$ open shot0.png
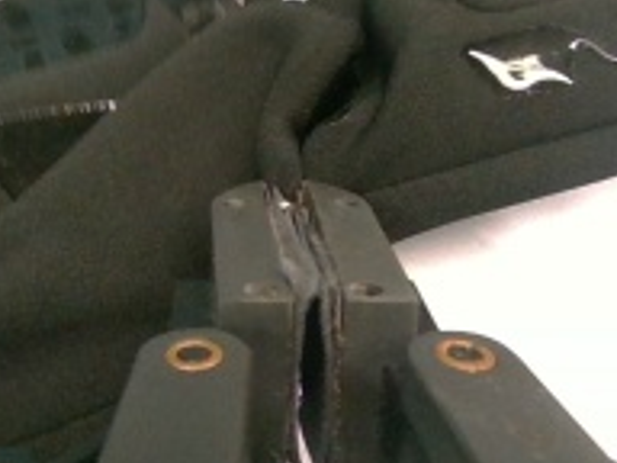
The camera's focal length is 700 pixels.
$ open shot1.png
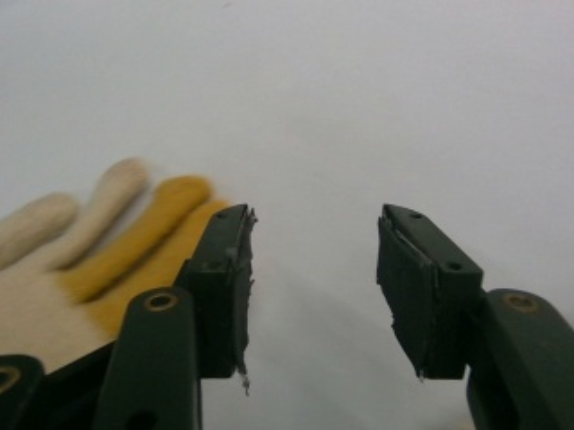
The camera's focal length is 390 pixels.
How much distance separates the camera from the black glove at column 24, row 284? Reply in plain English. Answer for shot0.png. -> The image puts the black glove at column 24, row 284 at a depth of 9.3 cm.
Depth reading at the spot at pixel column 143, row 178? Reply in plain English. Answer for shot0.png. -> The spot at pixel column 143, row 178 appears at a camera distance of 10.1 cm.
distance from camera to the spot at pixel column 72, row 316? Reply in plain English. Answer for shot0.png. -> The camera sees the spot at pixel column 72, row 316 at a depth of 9.4 cm.
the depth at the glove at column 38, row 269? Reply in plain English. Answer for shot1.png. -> From the lens, the glove at column 38, row 269 is about 14.7 cm away.
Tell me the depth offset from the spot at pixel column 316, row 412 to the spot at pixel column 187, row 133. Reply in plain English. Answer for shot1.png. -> Depth-wise, the spot at pixel column 187, row 133 exceeds the spot at pixel column 316, row 412 by 6.8 cm.
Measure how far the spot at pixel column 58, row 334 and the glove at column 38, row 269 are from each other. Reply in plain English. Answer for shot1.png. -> The estimated distance from the glove at column 38, row 269 to the spot at pixel column 58, row 334 is 4.4 cm.
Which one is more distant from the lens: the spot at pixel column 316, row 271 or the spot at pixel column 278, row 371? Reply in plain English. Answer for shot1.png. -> Comparing how far the spot at pixel column 316, row 271 and the spot at pixel column 278, row 371 are from the camera, the farther is the spot at pixel column 316, row 271.
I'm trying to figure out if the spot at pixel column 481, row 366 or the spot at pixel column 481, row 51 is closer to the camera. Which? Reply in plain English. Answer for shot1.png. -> Between the spot at pixel column 481, row 51 and the spot at pixel column 481, row 366, the nearer to the camera turns out to be the spot at pixel column 481, row 366.
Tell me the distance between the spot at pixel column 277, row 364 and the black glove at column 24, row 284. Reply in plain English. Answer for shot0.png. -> The straight-line distance between the spot at pixel column 277, row 364 and the black glove at column 24, row 284 is 4.1 cm.
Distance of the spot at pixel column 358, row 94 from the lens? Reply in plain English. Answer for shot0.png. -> The camera's distance to the spot at pixel column 358, row 94 comes out to 11.3 cm.
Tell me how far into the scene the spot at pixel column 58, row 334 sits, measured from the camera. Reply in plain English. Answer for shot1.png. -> From the lens, the spot at pixel column 58, row 334 is about 11.5 cm away.
